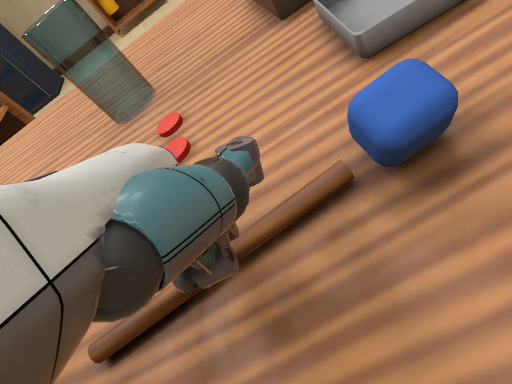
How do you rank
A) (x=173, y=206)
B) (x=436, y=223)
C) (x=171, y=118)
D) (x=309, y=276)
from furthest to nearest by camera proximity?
(x=171, y=118) > (x=309, y=276) > (x=436, y=223) > (x=173, y=206)

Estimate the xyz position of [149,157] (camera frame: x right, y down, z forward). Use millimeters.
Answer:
(-43, -14, 131)

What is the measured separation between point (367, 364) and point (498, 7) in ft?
1.009

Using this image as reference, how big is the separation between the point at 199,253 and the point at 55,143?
0.689 meters

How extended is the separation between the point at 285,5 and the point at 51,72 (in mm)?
5302

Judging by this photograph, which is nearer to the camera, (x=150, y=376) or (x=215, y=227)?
(x=215, y=227)

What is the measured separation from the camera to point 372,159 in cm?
25.2

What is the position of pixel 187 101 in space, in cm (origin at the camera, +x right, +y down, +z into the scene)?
(-10.0, -13.2, 47.5)

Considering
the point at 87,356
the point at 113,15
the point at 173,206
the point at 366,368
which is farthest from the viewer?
the point at 113,15

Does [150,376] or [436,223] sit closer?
[436,223]

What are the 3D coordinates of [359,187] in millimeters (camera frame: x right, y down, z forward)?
(77, -3, 244)

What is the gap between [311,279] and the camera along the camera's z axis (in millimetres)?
221

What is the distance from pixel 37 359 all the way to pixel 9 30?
6.195 metres

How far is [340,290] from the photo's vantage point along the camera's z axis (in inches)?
8.13

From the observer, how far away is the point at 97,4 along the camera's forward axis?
429.7cm

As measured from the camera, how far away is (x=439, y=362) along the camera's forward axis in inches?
6.37

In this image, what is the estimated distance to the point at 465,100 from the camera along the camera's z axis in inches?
9.50

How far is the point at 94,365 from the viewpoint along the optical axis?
0.894ft

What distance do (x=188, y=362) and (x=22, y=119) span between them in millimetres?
2719

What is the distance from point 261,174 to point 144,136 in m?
0.349

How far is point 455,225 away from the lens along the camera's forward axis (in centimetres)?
19.5

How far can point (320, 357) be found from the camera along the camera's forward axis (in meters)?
0.190

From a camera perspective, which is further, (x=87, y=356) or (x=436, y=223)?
(x=87, y=356)
